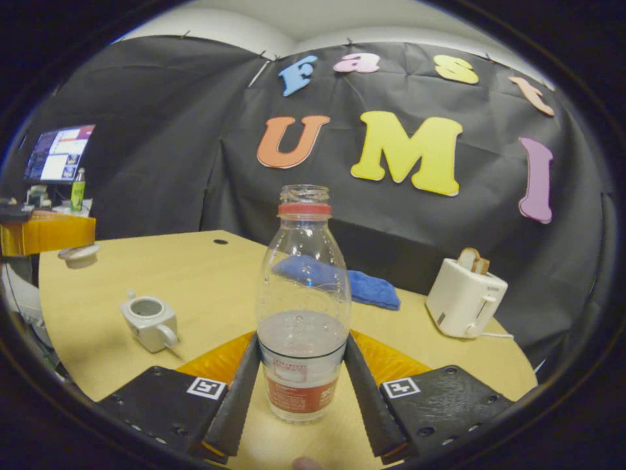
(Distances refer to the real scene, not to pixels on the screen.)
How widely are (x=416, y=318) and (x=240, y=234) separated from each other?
0.797 m

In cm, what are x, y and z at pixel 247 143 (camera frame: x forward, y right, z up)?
(90.9, -30.0, 50.5)

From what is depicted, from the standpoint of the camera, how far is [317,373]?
0.306 ft

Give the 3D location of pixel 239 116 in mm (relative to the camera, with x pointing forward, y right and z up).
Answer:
(903, -356, 703)

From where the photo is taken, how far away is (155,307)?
0.195 m

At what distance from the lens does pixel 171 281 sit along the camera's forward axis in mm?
360

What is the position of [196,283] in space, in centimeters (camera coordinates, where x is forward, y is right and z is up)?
(38.0, -23.6, -10.7)

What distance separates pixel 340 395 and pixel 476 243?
573mm

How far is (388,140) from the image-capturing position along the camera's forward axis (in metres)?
0.631

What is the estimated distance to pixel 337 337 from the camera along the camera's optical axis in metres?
0.099

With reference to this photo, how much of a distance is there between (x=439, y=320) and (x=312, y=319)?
0.427 m

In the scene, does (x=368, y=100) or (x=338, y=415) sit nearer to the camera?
(x=338, y=415)

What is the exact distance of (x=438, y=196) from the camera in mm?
554

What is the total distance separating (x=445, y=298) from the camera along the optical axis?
15.70 inches

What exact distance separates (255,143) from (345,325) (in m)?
1.015

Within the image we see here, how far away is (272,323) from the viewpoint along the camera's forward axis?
95mm

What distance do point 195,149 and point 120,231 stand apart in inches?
23.66

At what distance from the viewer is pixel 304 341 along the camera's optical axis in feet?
0.303

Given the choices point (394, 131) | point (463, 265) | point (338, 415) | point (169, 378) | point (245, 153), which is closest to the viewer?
point (169, 378)

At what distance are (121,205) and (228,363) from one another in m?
1.164

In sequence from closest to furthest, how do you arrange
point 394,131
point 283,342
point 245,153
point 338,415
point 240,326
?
point 283,342, point 338,415, point 240,326, point 394,131, point 245,153

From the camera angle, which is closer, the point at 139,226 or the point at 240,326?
the point at 240,326

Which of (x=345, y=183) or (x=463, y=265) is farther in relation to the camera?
(x=345, y=183)
